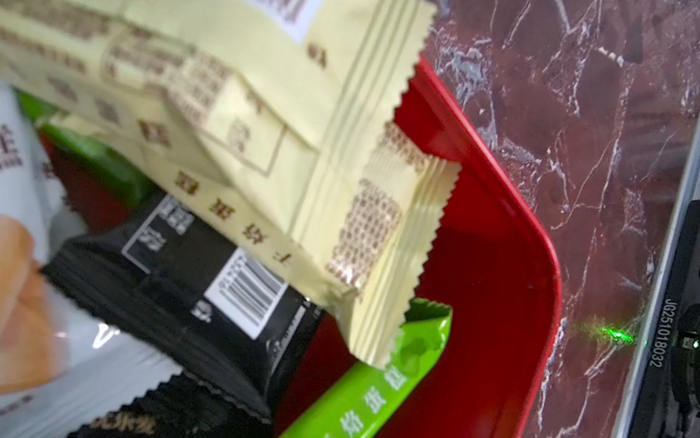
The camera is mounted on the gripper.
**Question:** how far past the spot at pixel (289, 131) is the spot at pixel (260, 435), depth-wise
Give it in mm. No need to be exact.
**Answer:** 42

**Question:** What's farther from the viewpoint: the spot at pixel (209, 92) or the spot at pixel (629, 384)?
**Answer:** spot at pixel (629, 384)

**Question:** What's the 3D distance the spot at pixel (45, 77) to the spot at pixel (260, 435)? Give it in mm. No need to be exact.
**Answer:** 90

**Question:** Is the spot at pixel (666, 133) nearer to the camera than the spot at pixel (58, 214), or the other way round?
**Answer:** spot at pixel (58, 214)

